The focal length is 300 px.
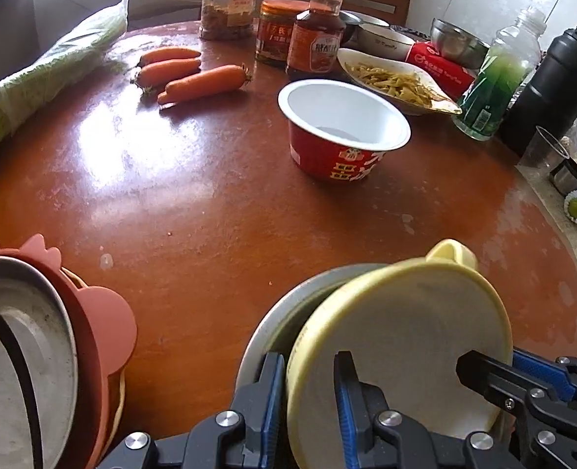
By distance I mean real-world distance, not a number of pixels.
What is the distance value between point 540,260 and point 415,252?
18.2 centimetres

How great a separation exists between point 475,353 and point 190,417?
5.89 inches

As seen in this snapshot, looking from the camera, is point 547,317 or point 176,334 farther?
point 547,317

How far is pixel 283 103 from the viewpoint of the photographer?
0.221 meters

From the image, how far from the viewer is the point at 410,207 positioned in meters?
0.250

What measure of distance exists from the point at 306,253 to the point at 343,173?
0.250 feet

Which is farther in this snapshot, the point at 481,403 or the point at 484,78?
the point at 484,78

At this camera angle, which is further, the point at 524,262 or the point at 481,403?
the point at 524,262

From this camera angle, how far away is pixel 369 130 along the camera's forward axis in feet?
0.882

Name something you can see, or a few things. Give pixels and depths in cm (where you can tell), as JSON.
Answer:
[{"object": "yellow bowl", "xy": [413, 333], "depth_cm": 12.0}, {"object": "pink plate", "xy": [104, 323], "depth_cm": 12.4}, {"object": "steel bowl", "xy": [276, 333], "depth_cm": 12.0}, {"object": "black flask", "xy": [556, 83]}, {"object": "red noodle cup", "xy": [345, 132]}]

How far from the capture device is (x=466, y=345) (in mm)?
118

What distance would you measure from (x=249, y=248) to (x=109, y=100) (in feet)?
0.957

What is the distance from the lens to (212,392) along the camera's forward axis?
144 millimetres

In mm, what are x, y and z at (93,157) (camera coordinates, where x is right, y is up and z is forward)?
(-186, 81, 240)

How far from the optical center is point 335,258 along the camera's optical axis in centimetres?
20.5

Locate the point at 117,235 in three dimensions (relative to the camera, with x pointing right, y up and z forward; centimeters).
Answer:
(-12.4, 0.4, 19.4)

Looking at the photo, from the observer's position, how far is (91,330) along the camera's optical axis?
4.71 inches

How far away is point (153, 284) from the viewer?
176mm
